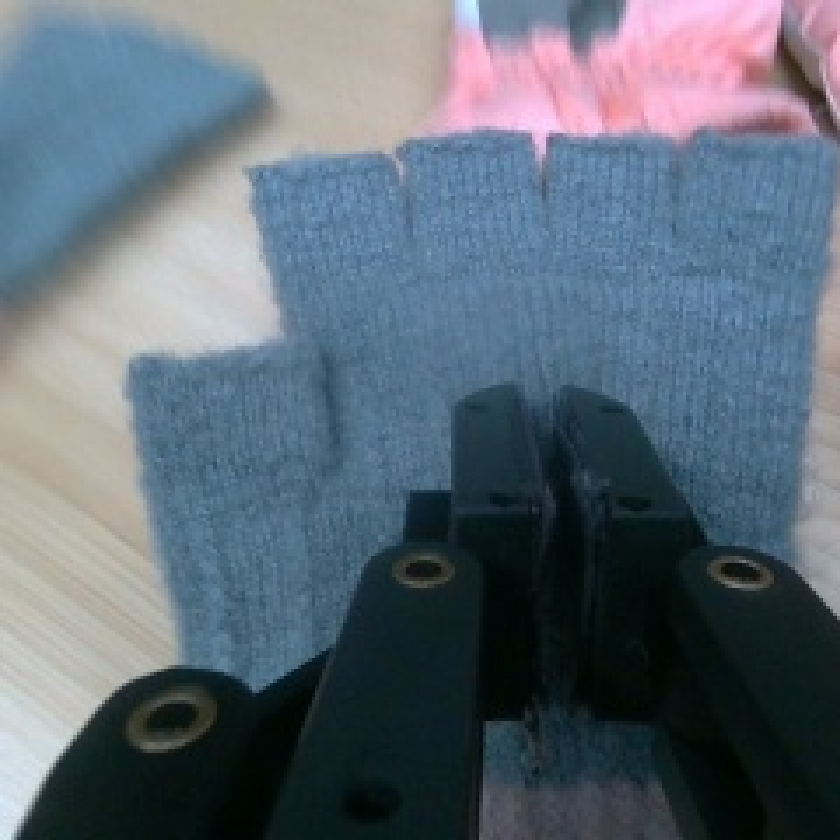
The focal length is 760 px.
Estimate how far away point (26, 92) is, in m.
0.223
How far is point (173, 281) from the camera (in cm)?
20.2
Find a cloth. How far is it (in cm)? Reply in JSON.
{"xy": [607, 267], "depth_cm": 10.2}
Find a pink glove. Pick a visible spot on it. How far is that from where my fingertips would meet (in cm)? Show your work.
Where the fingertips would meet: pixel (520, 463), depth ~ 11.2 cm
Pink glove: pixel (670, 78), depth ~ 17.5 cm
Ahead = object depth - fingertip depth = 17.5 - 11.2 = 6.3 cm
Right of the fingertips ~ 3.9 cm
Down from the fingertips ~ -8.5 cm
Total distance = sqrt(ahead**2 + right**2 + down**2) = sqrt(6.3**2 + 3.9**2 + (-8.5)**2) = 11.3 cm
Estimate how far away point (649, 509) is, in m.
0.072
